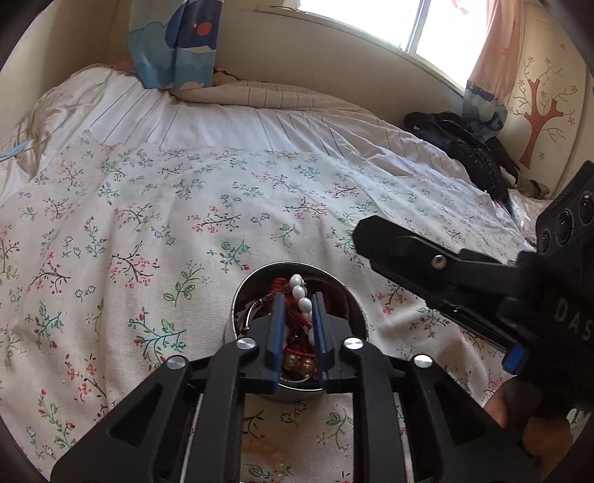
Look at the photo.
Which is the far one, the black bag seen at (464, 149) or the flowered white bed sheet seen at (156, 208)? The black bag.
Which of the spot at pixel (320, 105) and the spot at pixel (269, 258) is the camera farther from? The spot at pixel (320, 105).
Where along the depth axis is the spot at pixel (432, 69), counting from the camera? Approx. 78.6 cm.
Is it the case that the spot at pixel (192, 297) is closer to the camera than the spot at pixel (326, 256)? Yes.
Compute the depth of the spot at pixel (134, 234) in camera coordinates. Approx. 19.6 cm.
